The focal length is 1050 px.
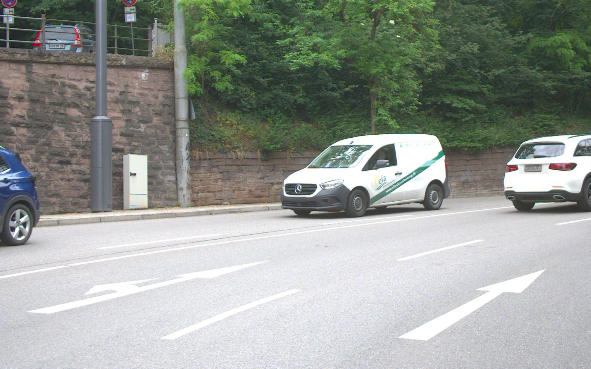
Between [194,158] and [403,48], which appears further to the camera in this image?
[403,48]

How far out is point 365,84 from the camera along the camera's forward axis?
116 feet

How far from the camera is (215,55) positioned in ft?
102

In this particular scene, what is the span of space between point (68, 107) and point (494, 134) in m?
15.9

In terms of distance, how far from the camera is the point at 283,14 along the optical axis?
3249 cm

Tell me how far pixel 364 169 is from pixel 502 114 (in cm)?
1570

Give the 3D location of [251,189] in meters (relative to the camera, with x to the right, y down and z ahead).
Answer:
(-1.21, 0.26, 30.38)

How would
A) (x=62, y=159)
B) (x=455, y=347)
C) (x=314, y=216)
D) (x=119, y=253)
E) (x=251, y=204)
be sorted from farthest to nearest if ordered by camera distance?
(x=251, y=204), (x=62, y=159), (x=314, y=216), (x=119, y=253), (x=455, y=347)

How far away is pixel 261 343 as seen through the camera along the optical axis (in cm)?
860

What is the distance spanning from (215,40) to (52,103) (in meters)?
4.85

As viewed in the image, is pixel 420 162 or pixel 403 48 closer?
pixel 420 162

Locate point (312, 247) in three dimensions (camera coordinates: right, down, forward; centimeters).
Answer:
(30, 102, 1639)

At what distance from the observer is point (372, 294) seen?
11.3m

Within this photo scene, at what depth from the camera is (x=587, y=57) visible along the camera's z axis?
1484 inches

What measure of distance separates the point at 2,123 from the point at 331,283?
1437 centimetres

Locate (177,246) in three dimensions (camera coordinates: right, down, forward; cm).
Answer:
(-182, 102, 1662)

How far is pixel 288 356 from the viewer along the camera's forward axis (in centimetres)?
819

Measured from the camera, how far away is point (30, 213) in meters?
16.3

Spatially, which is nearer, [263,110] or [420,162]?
[420,162]

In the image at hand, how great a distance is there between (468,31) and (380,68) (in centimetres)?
705

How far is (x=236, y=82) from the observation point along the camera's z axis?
29.1 meters

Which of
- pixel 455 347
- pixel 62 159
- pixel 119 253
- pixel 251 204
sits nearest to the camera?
pixel 455 347

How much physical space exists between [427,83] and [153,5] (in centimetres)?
1182
